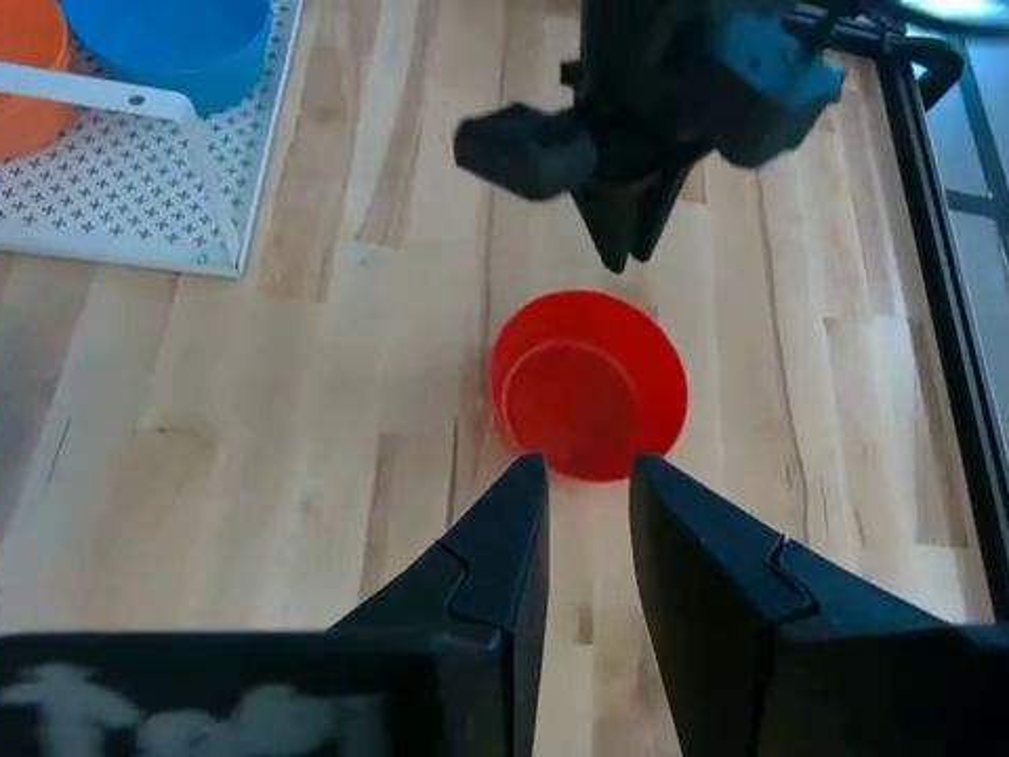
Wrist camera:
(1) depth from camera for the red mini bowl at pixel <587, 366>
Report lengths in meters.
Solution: 0.450
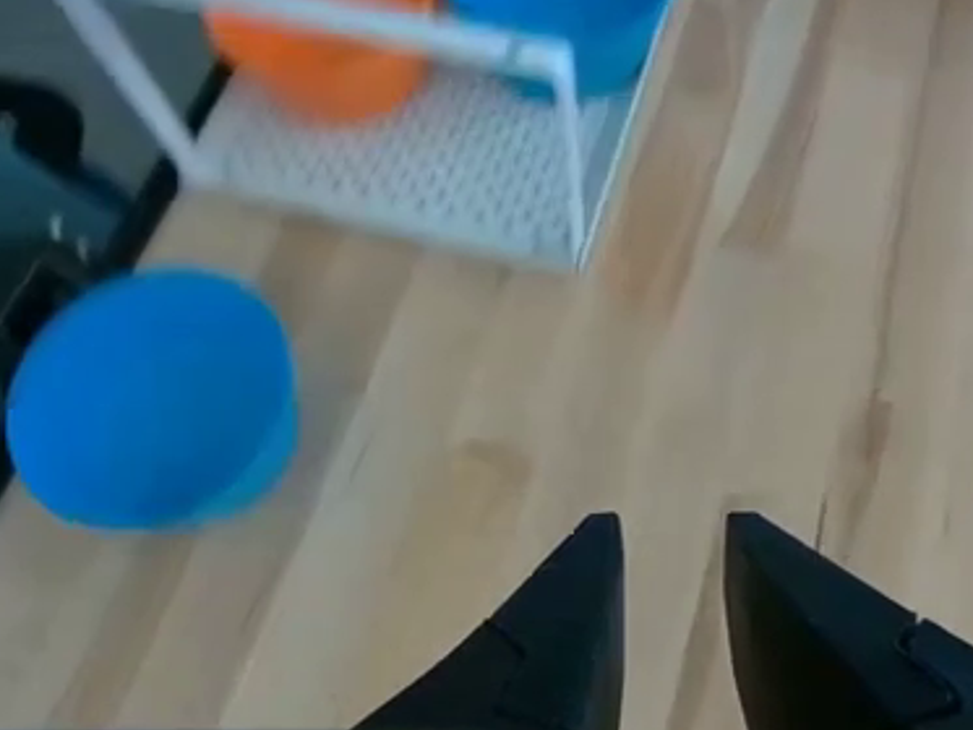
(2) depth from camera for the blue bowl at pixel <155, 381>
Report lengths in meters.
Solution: 0.403
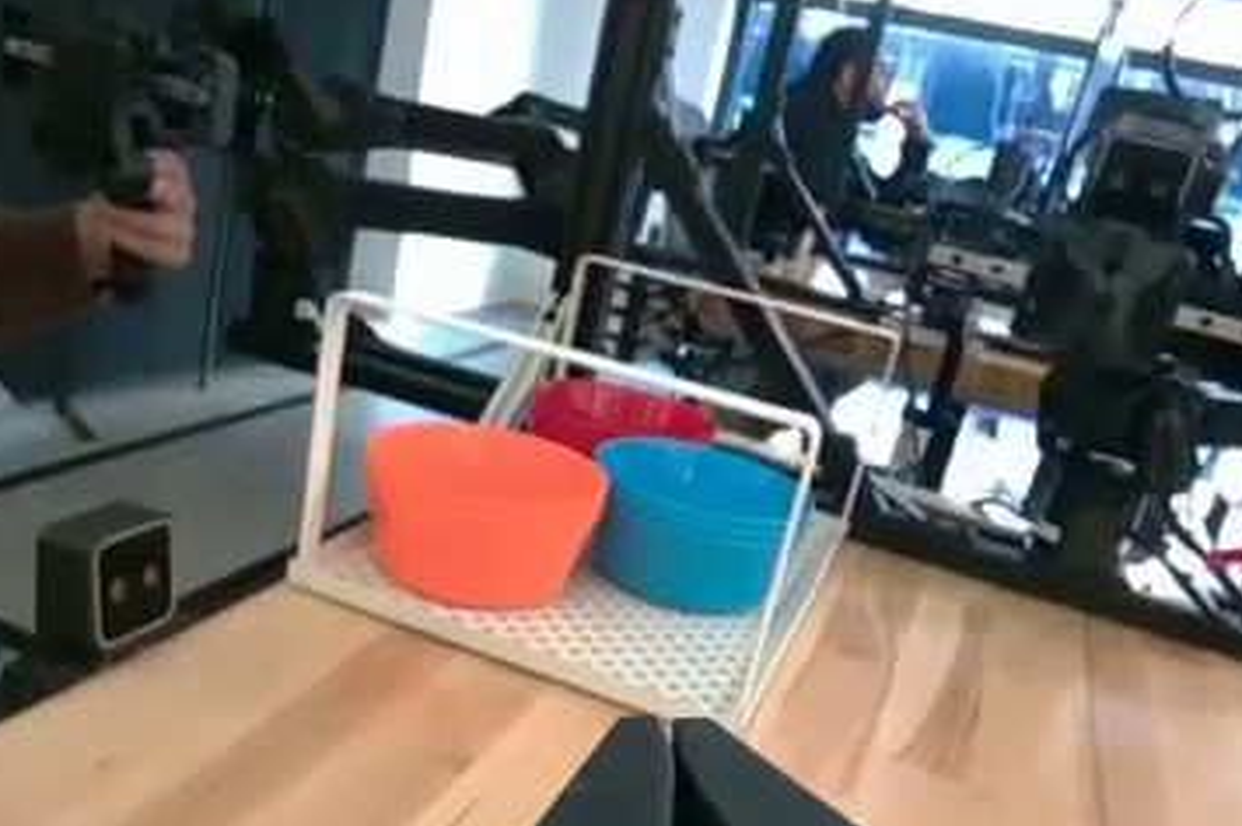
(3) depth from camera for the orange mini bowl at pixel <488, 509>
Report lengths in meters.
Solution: 0.525
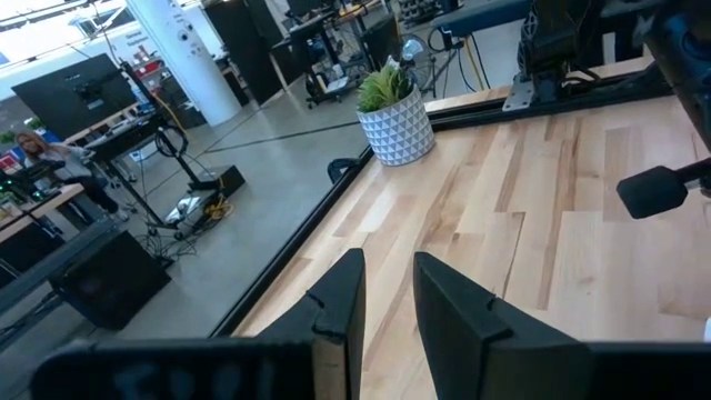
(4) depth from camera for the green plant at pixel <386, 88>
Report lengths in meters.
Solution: 0.692
